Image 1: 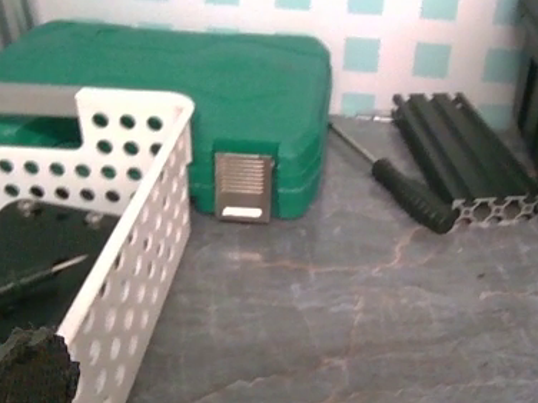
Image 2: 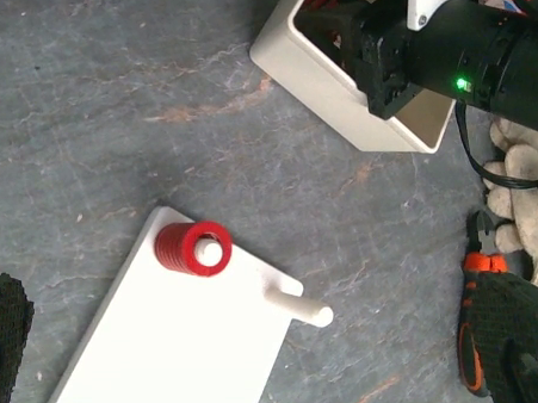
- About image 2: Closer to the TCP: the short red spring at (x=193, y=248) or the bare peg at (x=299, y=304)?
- The short red spring.
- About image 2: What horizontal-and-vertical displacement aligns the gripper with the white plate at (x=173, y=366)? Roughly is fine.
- Left by 5 centimetres / down by 17 centimetres.
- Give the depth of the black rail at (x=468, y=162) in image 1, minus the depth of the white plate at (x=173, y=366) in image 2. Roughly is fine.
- 10 centimetres.
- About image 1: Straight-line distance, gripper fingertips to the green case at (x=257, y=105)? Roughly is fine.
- 30 centimetres.
